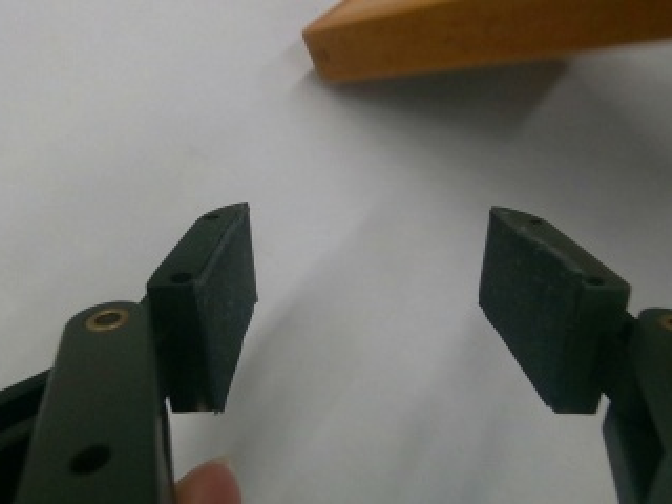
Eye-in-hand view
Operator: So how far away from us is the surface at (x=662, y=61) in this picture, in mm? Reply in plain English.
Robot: From where the picture was taken, the surface at (x=662, y=61) is about 211 mm away.
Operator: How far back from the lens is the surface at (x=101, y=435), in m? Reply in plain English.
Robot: The surface at (x=101, y=435) has a depth from the camera of 0.052 m.
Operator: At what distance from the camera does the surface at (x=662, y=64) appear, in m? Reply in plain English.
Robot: The range from the camera to the surface at (x=662, y=64) is 0.211 m.
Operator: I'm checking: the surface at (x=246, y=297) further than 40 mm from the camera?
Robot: Yes
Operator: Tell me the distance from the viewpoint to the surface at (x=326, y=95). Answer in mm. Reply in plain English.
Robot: The surface at (x=326, y=95) appears at a camera distance of 180 mm.
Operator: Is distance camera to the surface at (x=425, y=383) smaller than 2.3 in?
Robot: No
